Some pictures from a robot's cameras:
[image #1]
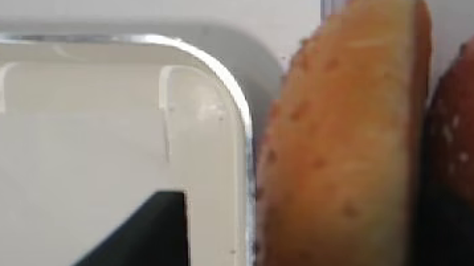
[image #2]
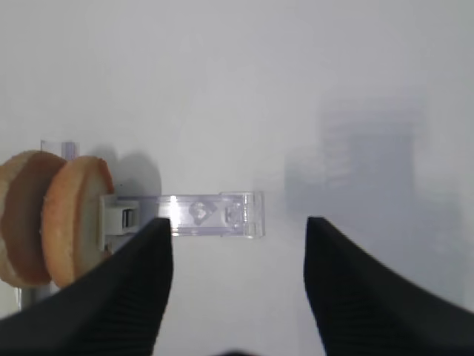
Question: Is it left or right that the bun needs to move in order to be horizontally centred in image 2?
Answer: Right

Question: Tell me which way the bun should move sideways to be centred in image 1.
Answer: Left

